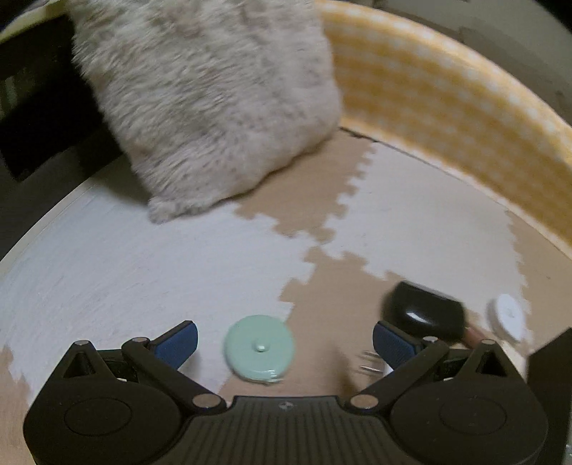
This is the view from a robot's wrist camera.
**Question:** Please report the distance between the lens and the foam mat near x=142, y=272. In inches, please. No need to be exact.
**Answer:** Approximately 9 in

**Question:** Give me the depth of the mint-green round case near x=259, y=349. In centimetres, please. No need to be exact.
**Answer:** Approximately 18 cm

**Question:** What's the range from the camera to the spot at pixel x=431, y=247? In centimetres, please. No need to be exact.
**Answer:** Approximately 28 cm

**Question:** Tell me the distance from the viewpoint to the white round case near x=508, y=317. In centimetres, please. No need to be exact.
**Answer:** Approximately 20 cm

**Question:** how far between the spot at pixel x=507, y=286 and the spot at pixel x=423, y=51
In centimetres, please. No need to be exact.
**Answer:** Approximately 35 cm

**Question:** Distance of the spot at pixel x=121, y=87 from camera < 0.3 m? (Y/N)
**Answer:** Y

